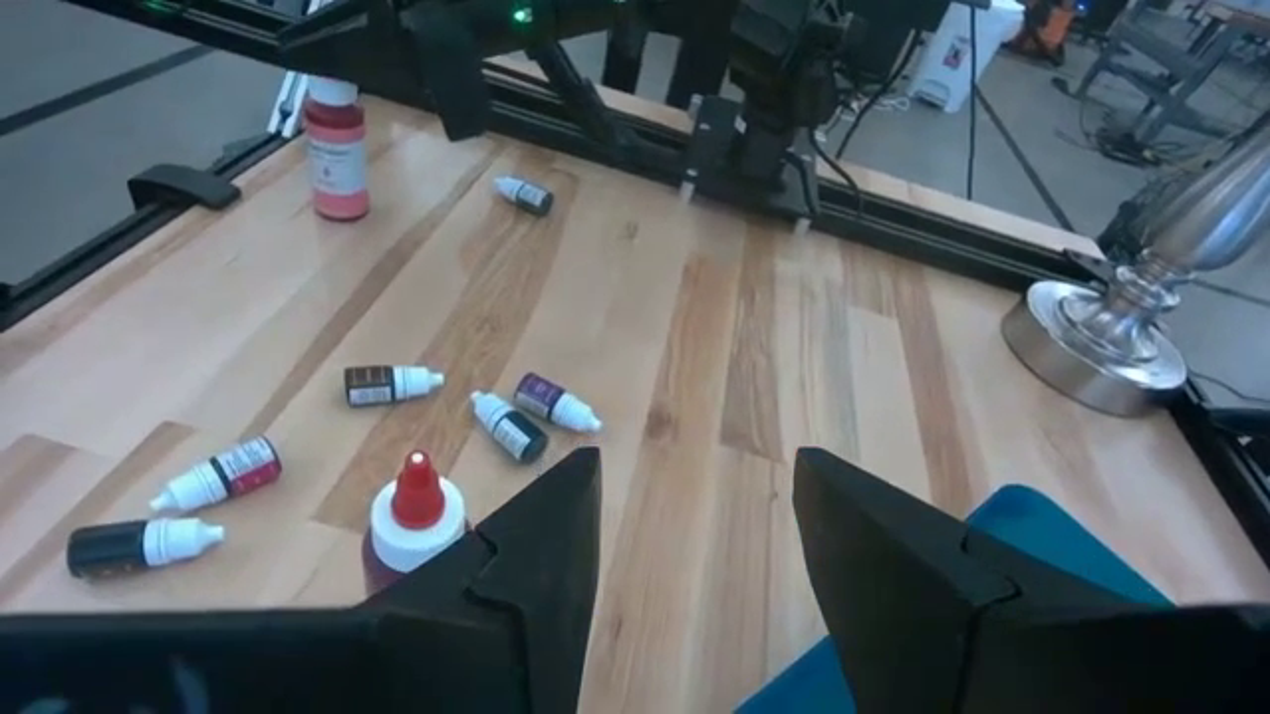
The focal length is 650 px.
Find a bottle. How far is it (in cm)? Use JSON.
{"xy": [332, 112], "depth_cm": 38.9}
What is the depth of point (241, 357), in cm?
33.6
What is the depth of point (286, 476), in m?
0.294
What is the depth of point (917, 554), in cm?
6.9
